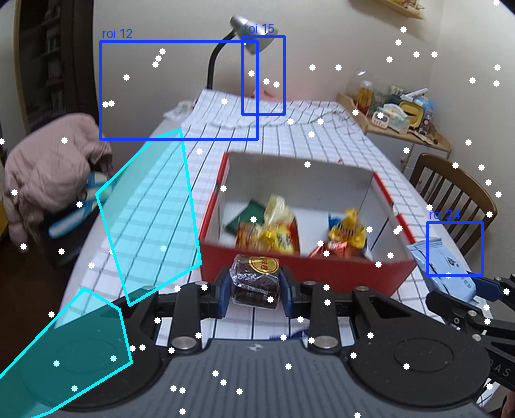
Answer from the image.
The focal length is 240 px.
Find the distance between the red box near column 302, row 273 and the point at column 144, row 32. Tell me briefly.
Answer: About 118.8 centimetres, straight-line.
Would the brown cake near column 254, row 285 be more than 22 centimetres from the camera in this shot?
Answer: no
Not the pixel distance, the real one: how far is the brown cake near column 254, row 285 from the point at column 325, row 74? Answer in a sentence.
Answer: The distance is about 117.8 centimetres.
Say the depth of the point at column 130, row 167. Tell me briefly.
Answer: Estimated at 52.7 centimetres.
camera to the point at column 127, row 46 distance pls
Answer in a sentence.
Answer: That's 81.4 centimetres.
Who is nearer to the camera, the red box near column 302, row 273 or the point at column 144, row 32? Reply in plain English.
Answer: The red box near column 302, row 273, by the look of it.
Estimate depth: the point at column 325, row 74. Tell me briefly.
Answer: 100.2 centimetres.
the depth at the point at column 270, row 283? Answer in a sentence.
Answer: That's 14.1 centimetres.
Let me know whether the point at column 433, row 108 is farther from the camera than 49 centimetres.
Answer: yes
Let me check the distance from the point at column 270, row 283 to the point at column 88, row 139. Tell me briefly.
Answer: approx 108.5 centimetres
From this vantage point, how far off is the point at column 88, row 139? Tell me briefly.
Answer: Close to 83.8 centimetres.
